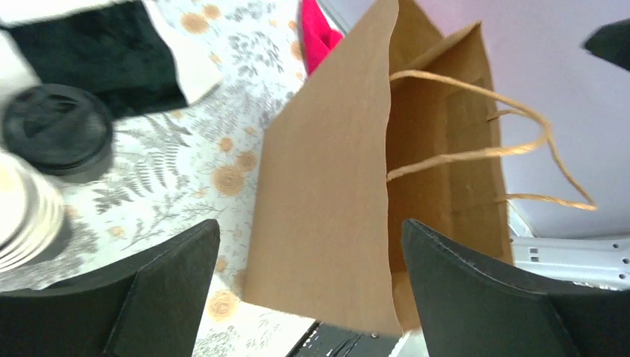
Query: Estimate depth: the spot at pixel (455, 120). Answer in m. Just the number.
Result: 0.283
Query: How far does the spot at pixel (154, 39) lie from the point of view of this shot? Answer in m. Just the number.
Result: 0.390
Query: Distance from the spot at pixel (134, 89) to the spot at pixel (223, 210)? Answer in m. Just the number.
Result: 0.196
